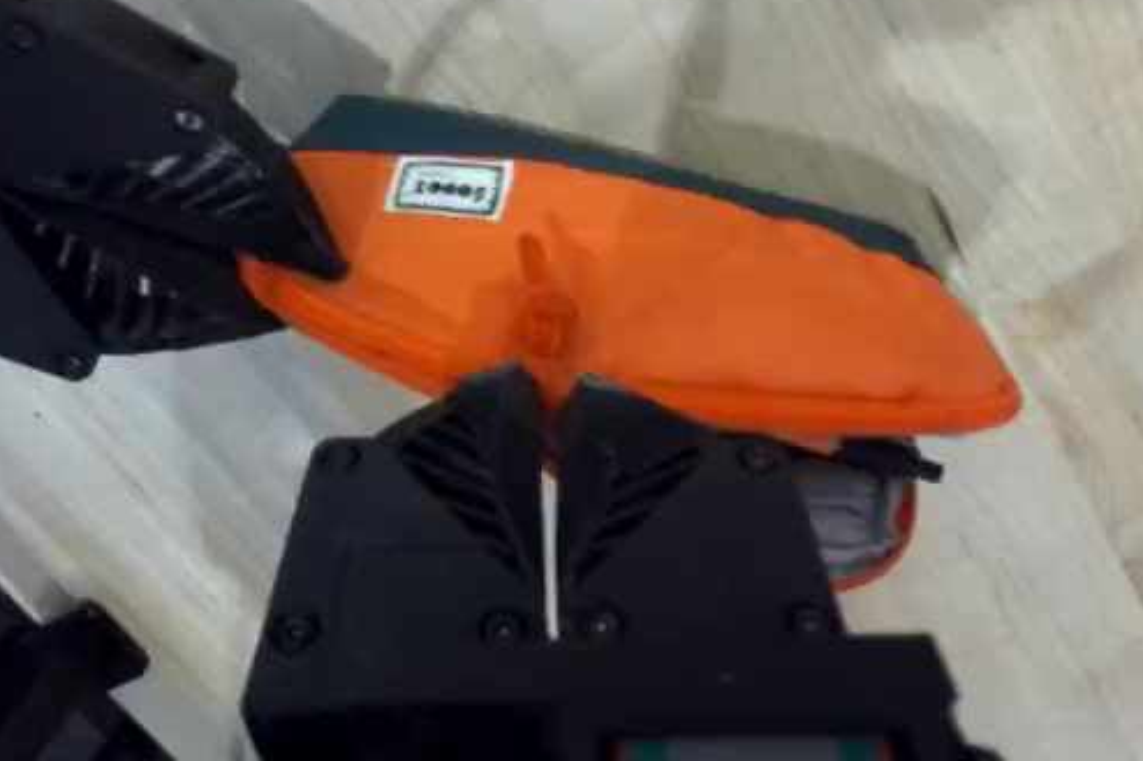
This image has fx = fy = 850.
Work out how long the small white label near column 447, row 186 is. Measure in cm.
Approx. 3.5 centimeters
